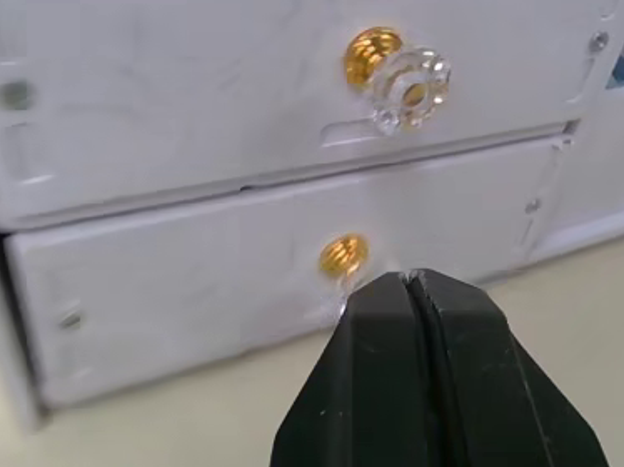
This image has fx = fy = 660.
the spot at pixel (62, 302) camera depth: 141 millimeters
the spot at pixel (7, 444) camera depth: 161 millimeters
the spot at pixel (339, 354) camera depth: 73 millimeters
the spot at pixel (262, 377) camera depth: 182 millimeters
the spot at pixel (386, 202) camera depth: 165 millimeters
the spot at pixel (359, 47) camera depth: 129 millimeters
